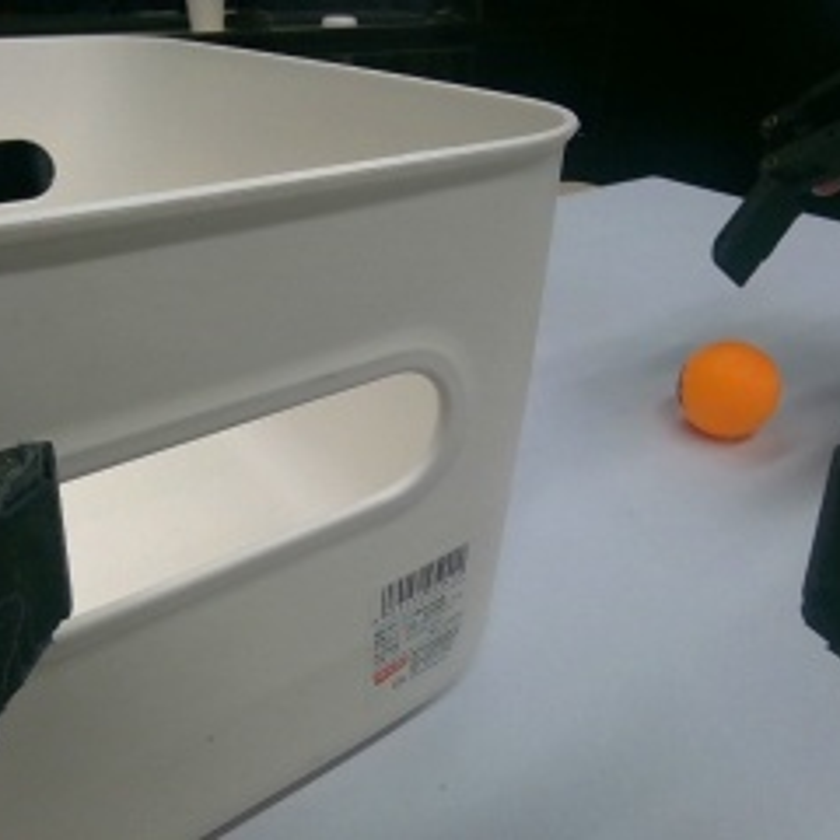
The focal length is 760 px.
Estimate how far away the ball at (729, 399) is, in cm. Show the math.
Physical size ≈ 4.3 cm
Opposite edges: (729, 341), (729, 442)
Size in the image = 442 - 341 = 101 px
Distance from the camera = focal length * physical size / size in the image = 760 * 4.3 / 101 = 32.4 cm
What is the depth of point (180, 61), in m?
0.29
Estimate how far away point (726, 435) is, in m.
0.32
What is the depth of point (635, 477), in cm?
30.7
